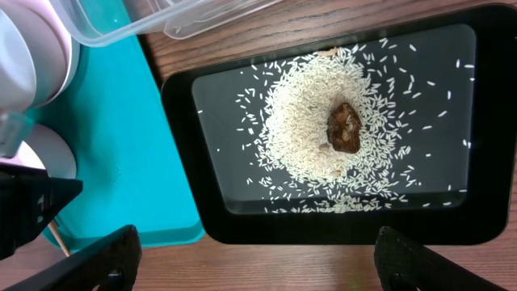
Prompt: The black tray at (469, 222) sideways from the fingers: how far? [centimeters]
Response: 19.3 centimeters to the right

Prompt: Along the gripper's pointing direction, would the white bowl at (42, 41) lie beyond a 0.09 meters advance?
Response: Yep

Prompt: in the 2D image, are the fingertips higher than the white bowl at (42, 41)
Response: Nope

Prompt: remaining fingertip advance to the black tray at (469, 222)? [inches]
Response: 4.5 inches

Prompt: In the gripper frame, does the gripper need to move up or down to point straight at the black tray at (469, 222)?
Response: Down

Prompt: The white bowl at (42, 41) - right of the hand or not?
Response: Nope

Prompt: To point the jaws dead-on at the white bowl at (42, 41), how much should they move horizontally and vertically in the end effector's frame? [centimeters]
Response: 21.1 centimeters to the left / 5.7 centimeters up

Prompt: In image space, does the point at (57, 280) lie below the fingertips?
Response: Yep

